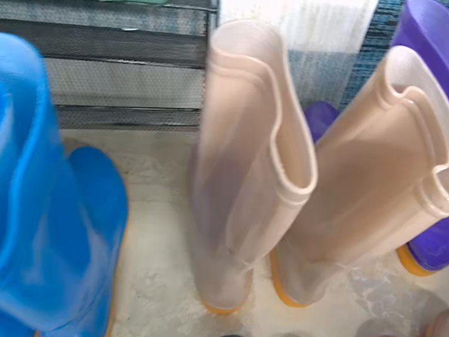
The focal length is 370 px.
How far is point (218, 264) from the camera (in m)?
0.347
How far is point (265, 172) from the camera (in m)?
0.229
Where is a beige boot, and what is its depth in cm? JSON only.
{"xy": [242, 132], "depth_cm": 29.6}
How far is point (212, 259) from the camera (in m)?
0.354
